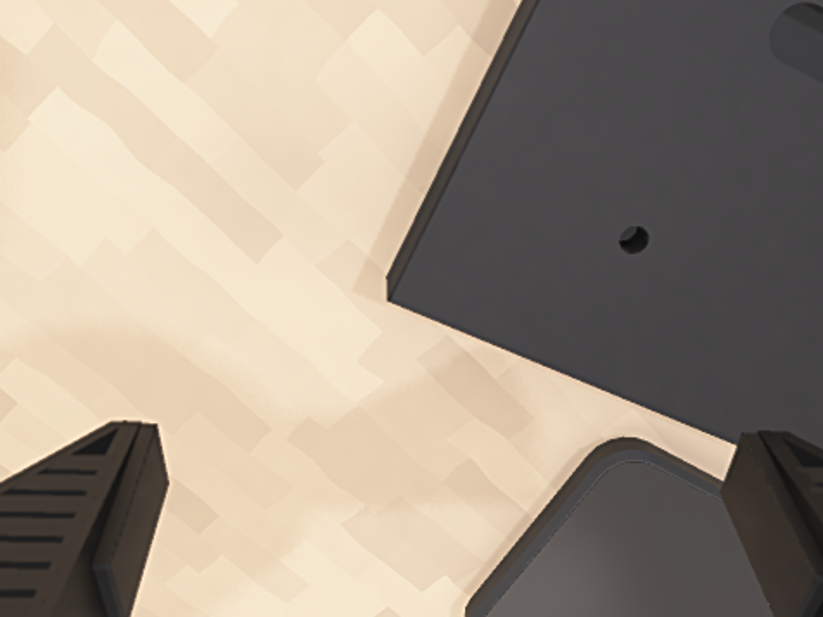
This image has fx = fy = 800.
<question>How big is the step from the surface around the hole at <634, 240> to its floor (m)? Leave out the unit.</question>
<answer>0.007</answer>
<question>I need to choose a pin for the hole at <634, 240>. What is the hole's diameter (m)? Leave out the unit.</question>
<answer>0.006</answer>
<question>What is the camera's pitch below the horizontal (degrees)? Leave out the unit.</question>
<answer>66</answer>
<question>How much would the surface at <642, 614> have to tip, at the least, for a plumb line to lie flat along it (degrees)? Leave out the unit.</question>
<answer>90</answer>
